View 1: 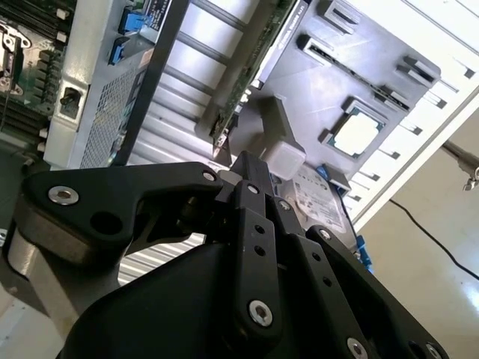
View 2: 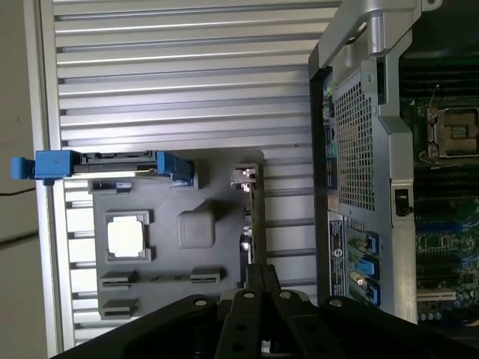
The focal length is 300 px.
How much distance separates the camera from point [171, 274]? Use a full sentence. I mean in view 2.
Point [171, 274] is at a depth of 37.4 cm.

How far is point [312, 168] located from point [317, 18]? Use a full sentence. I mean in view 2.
The distance from point [312, 168] to point [317, 18] is 19.1 cm.

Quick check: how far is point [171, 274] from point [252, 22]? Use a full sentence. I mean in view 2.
Measured point to point, point [171, 274] and point [252, 22] are 33.7 cm apart.

